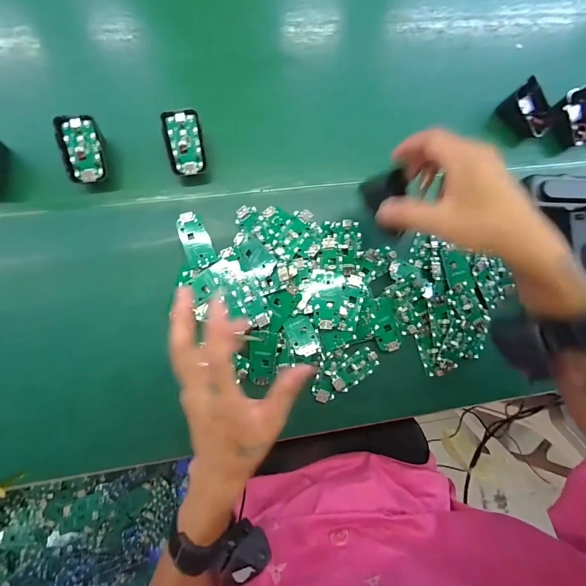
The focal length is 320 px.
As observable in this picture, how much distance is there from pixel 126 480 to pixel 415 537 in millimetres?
578

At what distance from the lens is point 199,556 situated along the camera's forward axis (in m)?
0.30

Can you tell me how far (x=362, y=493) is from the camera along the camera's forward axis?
0.41 meters

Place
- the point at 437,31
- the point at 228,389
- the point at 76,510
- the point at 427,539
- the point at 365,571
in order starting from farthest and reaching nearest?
the point at 76,510, the point at 437,31, the point at 427,539, the point at 365,571, the point at 228,389

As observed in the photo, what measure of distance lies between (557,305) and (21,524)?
93.3 centimetres

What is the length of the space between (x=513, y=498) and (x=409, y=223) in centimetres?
132.5

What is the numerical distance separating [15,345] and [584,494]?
144.8 centimetres

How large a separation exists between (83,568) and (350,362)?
72.1 centimetres

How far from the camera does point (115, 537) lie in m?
0.65

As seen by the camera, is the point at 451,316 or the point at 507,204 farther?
the point at 451,316

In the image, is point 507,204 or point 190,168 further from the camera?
point 190,168

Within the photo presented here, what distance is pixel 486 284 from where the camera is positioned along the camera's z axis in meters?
0.41

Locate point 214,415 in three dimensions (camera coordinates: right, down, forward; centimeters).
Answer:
(-6.1, 9.5, 24.6)

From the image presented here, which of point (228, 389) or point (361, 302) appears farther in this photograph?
point (361, 302)

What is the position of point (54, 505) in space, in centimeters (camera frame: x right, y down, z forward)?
(-45.4, 40.4, 60.5)

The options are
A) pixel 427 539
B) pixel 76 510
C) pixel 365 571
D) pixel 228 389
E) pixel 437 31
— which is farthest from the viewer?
pixel 76 510

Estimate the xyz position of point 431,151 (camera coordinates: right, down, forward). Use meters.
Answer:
(0.117, -0.119, 0.267)

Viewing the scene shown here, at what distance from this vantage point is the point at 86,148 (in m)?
0.35

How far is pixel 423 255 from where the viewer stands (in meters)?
0.40

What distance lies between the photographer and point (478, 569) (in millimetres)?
298

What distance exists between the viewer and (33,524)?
0.62 m

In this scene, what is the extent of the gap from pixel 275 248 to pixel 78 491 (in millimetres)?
633

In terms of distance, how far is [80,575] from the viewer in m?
0.64
